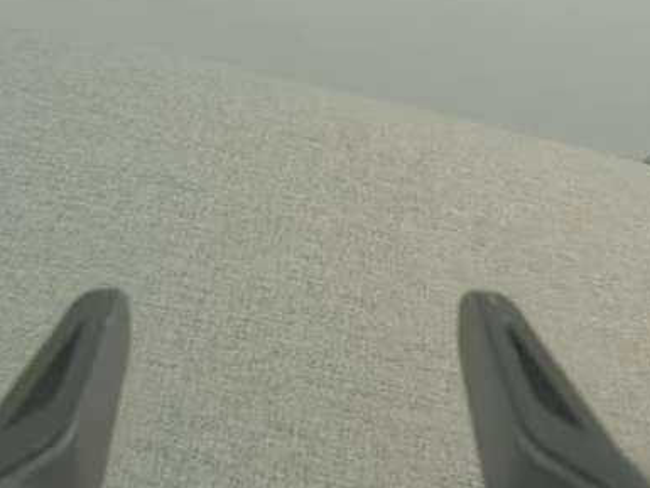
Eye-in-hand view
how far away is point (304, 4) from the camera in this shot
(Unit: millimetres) 751
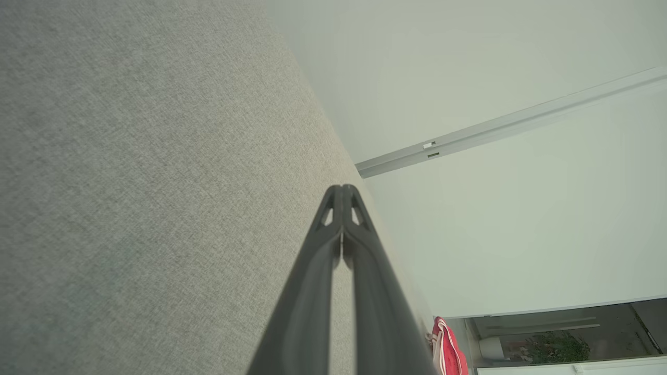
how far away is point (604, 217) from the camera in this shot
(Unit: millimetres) 813
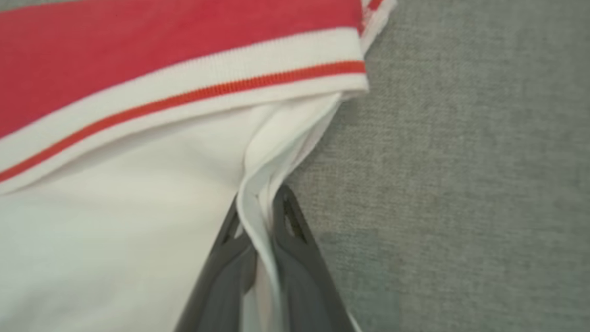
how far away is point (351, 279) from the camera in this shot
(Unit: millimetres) 102
